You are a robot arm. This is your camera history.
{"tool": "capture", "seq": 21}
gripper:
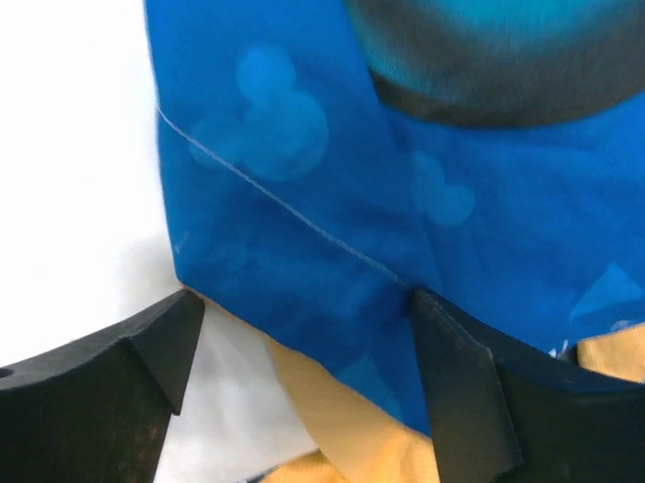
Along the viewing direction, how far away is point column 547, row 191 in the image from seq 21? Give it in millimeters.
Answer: Roughly 156 millimeters from the viewpoint.
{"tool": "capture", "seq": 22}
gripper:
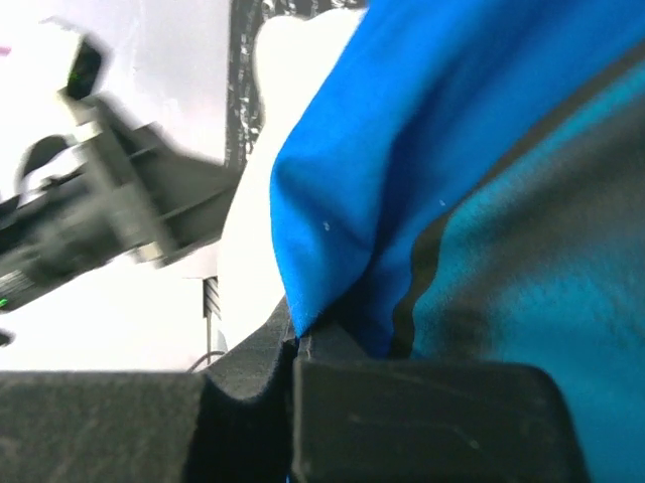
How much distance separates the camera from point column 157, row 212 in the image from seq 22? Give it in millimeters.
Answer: That's 250 millimeters.
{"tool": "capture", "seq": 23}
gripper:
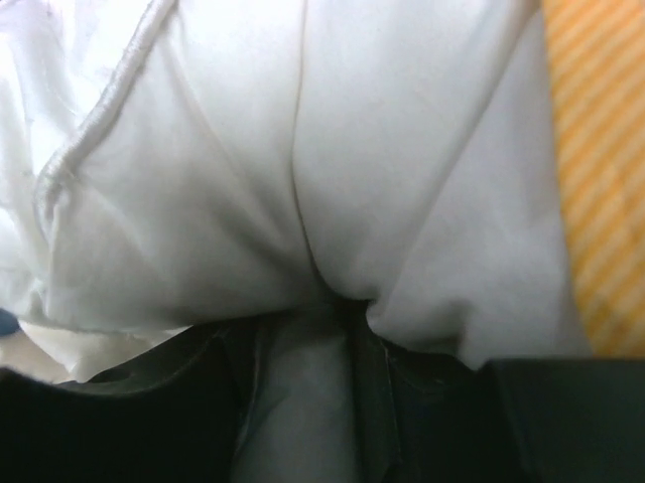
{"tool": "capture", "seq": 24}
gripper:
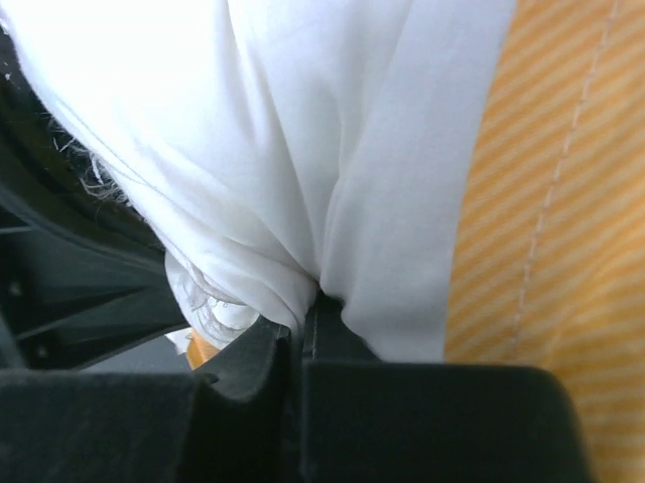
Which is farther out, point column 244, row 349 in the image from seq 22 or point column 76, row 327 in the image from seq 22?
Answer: Point column 76, row 327 in the image from seq 22, by depth.
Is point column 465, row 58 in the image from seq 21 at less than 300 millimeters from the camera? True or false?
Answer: True.
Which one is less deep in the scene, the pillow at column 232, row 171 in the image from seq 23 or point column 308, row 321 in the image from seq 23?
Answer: The pillow at column 232, row 171 in the image from seq 23 is closer to the camera.
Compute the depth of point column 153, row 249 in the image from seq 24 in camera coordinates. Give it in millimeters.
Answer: 169 millimeters, roughly.
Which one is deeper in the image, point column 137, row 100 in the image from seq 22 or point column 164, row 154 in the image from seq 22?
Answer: The more distant is point column 137, row 100 in the image from seq 22.
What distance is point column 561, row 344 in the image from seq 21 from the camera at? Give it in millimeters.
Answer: Roughly 166 millimeters.
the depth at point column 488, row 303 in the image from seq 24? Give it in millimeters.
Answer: Somewhere near 82 millimeters.
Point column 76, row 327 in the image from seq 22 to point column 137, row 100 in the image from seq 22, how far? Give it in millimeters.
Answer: About 425 millimeters, straight-line.
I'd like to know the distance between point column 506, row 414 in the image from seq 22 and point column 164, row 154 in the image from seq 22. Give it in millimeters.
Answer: 251 millimeters or so.
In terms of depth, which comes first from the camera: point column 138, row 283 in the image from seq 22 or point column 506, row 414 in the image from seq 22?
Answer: Should be point column 506, row 414 in the image from seq 22.
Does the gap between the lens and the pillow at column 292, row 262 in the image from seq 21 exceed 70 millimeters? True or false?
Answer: True.
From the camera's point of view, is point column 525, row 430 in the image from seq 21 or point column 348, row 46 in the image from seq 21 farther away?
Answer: That would be point column 348, row 46 in the image from seq 21.
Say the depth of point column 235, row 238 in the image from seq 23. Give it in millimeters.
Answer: I'd say 101 millimeters.
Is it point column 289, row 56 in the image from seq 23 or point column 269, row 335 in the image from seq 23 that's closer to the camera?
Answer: Point column 289, row 56 in the image from seq 23 is in front.
